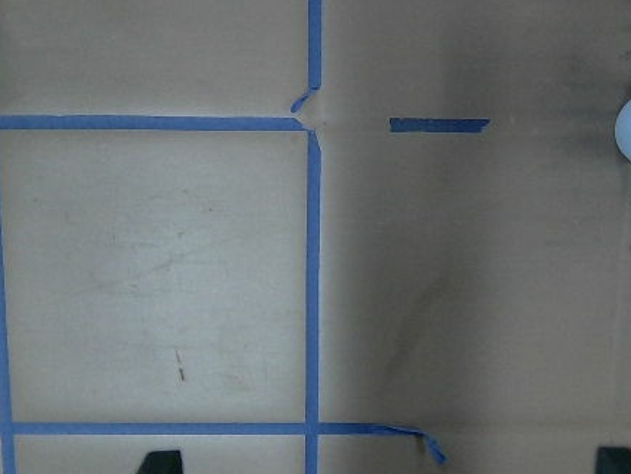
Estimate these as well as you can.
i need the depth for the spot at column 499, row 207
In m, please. 0.504 meters
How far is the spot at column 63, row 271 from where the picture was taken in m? 0.521 meters
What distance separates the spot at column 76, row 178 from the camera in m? 0.507 meters
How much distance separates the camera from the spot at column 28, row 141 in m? 0.503 meters
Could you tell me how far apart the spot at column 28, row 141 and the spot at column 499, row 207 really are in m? 0.354 meters
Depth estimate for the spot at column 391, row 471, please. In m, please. 0.545 meters
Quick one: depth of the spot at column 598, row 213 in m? 0.503 meters
